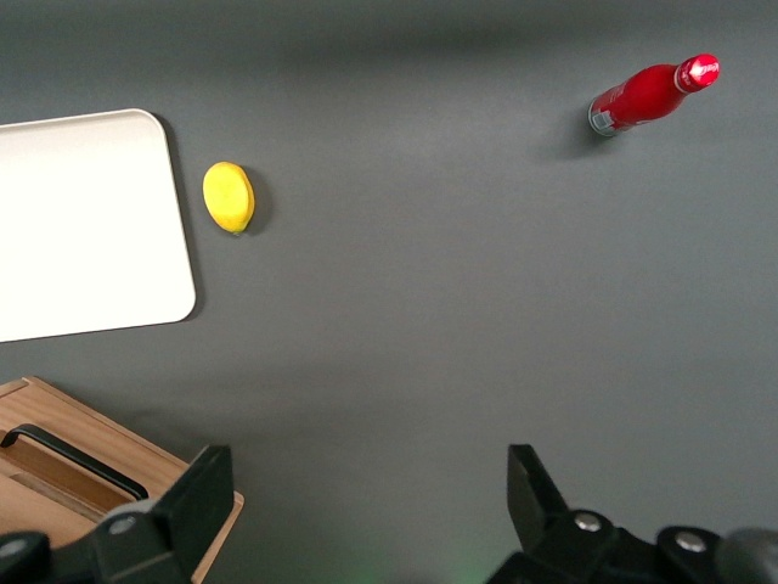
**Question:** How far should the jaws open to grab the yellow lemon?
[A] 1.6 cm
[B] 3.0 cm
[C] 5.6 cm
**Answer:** C

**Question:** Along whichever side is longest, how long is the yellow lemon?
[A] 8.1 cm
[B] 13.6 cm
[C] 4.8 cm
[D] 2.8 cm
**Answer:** A

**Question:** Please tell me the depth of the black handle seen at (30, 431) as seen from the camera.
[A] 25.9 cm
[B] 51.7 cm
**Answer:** B

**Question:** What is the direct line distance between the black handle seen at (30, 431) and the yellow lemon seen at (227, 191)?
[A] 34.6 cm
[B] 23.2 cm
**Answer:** A

